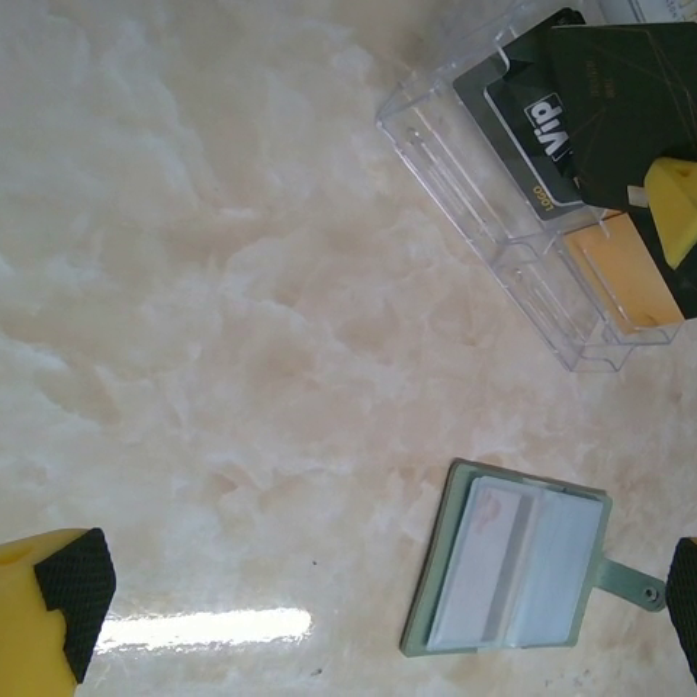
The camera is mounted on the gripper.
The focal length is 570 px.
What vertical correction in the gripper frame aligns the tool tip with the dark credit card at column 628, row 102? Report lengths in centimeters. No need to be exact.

6 centimeters up

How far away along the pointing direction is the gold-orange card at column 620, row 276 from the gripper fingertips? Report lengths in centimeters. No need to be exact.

22 centimeters

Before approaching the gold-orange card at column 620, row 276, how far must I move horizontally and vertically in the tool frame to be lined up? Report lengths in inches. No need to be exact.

5 inches to the right, 1 inch down

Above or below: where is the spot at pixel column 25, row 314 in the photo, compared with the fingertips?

above

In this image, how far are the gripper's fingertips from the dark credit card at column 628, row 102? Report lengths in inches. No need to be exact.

8 inches

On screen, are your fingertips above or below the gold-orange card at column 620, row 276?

below

